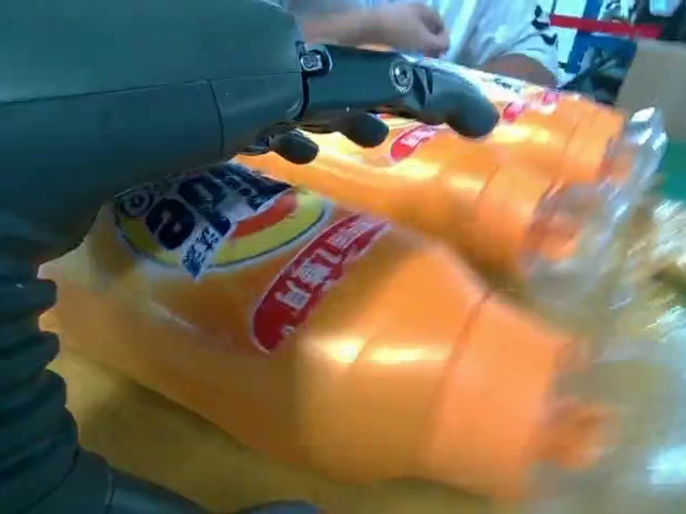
Query: I'd like the distance from the camera to pixel (641, 72).
a) 2890 millimetres b) 1726 millimetres c) 1031 millimetres d) 616 millimetres
Result: d
Query: Check: pixel (685, 486) nearer than 60 millimetres to camera?
a) No b) Yes
Result: a
Query: Tell me how far it is between pixel (673, 479) and pixel (641, 72).
a) 142 millimetres b) 638 millimetres c) 301 millimetres
Result: b
Query: Compute the depth of pixel (673, 479) in camera coordinates.
a) 156 millimetres b) 98 millimetres
Result: a
Query: Pixel (649, 92) is it farther from camera than pixel (637, 410)?
a) Yes b) No
Result: a
Query: how far apart pixel (680, 197) and pixel (671, 112)
a) 277 millimetres b) 577 millimetres
Result: a
Query: What depth does the camera see pixel (680, 197) at?
a) 414 millimetres b) 295 millimetres
Result: a
Query: Camera distance of pixel (671, 112)?
a) 610 millimetres b) 1040 millimetres
Result: a
